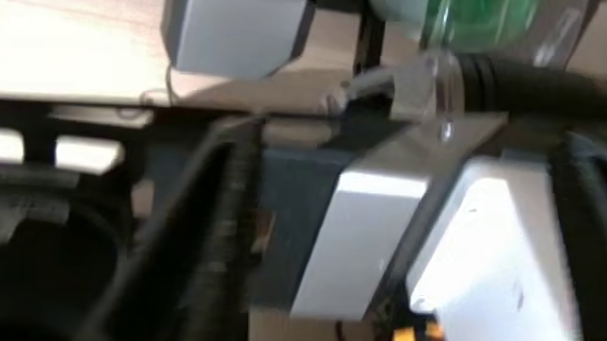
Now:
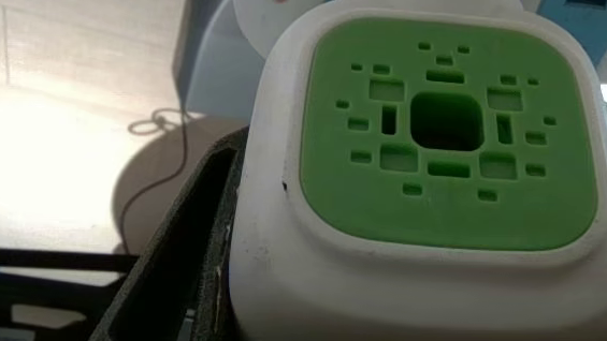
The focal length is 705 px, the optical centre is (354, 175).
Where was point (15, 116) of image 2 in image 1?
hidden
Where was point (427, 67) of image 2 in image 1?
out of view
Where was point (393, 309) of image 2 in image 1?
out of view
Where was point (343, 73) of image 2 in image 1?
out of view
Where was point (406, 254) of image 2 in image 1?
out of view
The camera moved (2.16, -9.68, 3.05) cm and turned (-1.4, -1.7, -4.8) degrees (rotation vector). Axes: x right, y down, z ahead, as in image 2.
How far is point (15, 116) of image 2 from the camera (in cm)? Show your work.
Same point in image 1: hidden, so can't triangulate
Depth ≈ 125.3 cm
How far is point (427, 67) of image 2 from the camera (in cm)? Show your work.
Same point in image 1: out of view, so can't triangulate
Depth ≈ 9.2 cm
